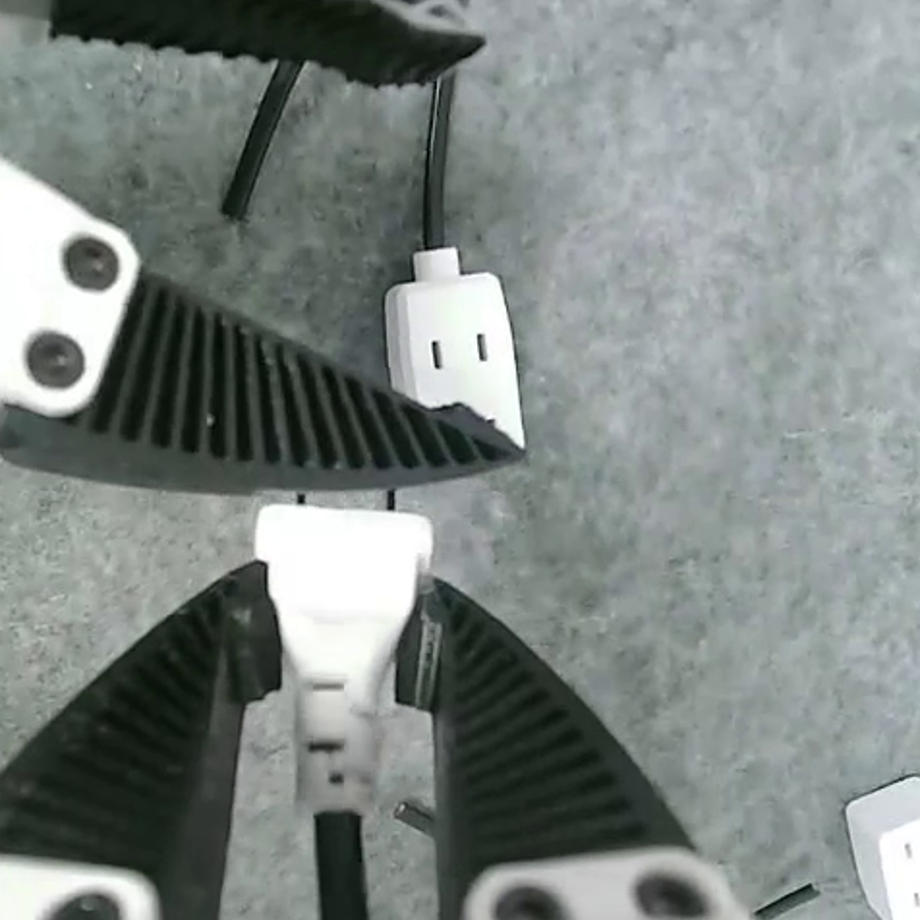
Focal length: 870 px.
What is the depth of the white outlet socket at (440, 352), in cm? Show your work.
Actual size ~ 3.3 cm
Endpoints: (386, 358), (513, 345)
Size in pixels = sqrt((513 - 386)**2 + (358 - 345)**2) = 128 px
Depth = focal length * actual size / size in pixels = 870 * 3.3 / 128 = 22.4 cm
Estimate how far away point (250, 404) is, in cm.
11.5
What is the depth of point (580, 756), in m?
0.09
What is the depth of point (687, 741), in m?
0.28
